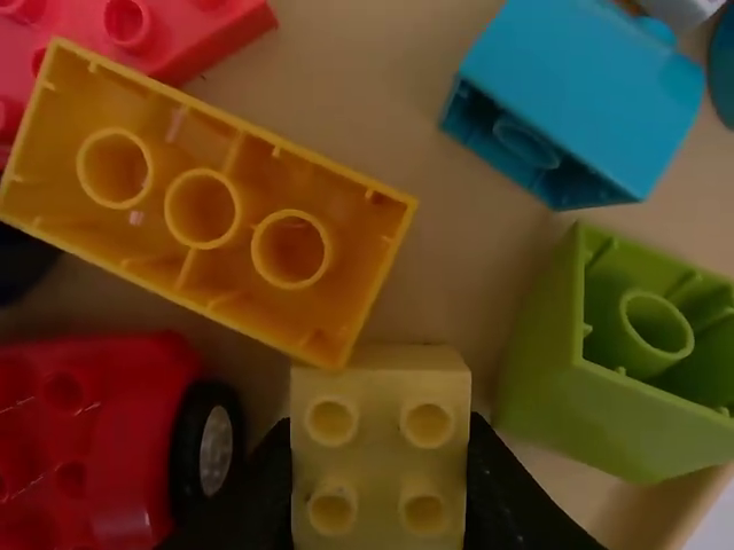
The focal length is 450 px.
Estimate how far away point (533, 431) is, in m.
0.087
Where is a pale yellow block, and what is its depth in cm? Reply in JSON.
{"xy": [381, 458], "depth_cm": 7.8}
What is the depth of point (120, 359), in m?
0.084
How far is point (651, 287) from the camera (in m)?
0.086
